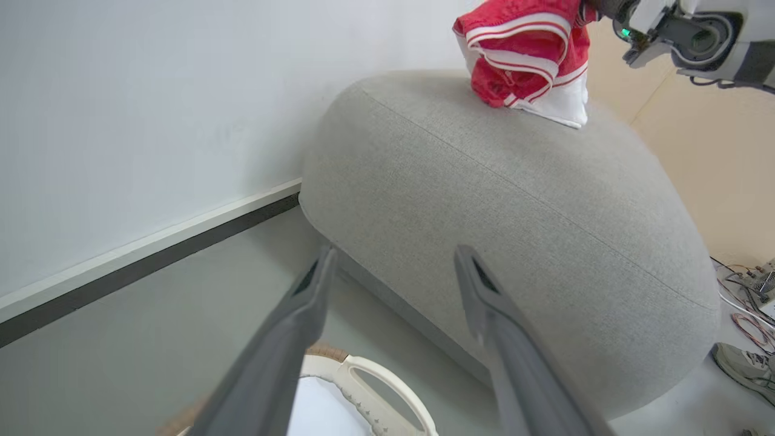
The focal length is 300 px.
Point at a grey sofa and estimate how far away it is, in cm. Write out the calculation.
Location: (514, 200)
Opposite edges: (348, 87), (694, 367)
Apparent size = √((694 − 348)² + (367 − 87)²) = 445 px
Real size ≈ 52.8 cm
Depth = focal length × real size ÷ apparent size = 300 × 52.8 ÷ 445 = 35.6 cm
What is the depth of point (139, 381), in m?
0.344
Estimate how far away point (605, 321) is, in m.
0.304
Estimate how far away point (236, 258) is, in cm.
51.9
